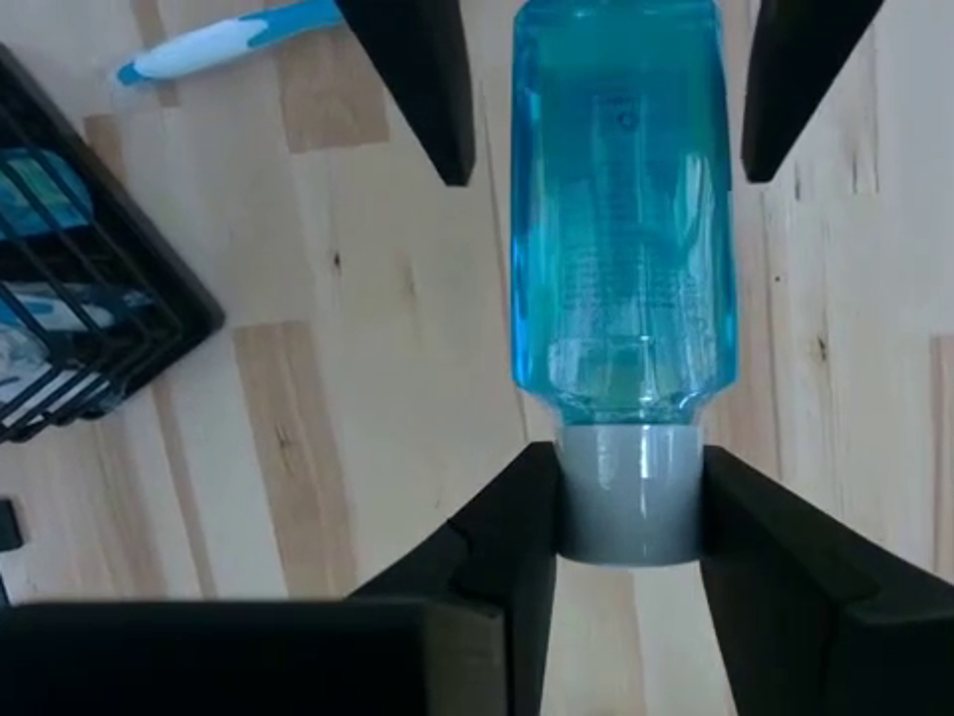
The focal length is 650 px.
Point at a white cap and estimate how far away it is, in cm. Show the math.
Pixel: (633, 464)
Edge pixels: (630, 426), (630, 565)
Span in the image = 565 - 426 = 139 px
Real span ≈ 1.9 cm
Distance = focal length · real span / span in the image = 650 · 1.9 / 139 = 8.9 cm
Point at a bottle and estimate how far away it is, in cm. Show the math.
Pixel: (625, 271)
Edge pixels: (511, 283), (734, 283)
Span in the image = 734 - 511 = 223 px
Real span ≈ 3.4 cm
Distance = focal length · real span / span in the image = 650 · 3.4 / 223 = 9.9 cm
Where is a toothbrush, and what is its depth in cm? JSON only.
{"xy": [227, 40], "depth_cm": 27.0}
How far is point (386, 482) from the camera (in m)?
0.320
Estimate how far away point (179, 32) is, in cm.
27.8
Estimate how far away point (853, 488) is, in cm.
32.5
